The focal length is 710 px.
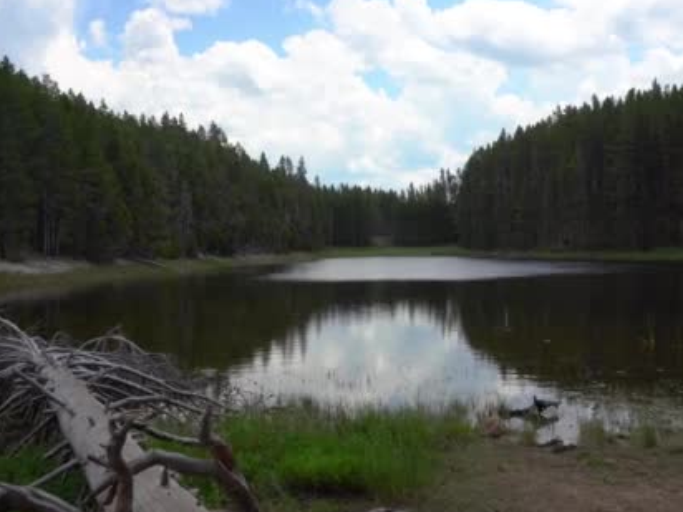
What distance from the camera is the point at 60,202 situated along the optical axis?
58290 mm

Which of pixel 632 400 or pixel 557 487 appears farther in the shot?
pixel 632 400

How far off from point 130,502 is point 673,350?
17.8 meters

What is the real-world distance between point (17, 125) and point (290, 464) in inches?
2131

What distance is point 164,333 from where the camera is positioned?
22.8 meters

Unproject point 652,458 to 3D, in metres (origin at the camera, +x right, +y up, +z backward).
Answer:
(3.43, -2.23, -7.56)

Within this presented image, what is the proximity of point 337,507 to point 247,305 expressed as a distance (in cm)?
2691

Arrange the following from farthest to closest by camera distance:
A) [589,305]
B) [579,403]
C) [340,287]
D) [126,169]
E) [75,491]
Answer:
[126,169]
[340,287]
[589,305]
[579,403]
[75,491]

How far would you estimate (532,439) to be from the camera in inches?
343

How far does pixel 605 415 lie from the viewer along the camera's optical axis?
11503mm

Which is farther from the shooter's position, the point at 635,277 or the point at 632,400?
the point at 635,277

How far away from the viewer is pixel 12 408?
8.64m

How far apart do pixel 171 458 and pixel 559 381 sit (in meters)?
13.0

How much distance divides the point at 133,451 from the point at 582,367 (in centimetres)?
1294

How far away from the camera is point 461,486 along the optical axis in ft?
21.6

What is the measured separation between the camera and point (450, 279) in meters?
51.1

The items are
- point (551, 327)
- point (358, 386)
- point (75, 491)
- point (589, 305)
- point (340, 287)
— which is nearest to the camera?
point (75, 491)

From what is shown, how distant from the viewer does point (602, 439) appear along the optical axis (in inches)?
341

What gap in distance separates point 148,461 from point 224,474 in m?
0.38

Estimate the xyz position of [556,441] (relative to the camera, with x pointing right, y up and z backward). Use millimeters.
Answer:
(2672, -2312, -8608)

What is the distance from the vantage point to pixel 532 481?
673 cm

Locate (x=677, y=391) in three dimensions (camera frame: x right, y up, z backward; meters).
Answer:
(6.55, -2.65, -13.34)

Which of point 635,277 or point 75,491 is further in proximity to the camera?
point 635,277
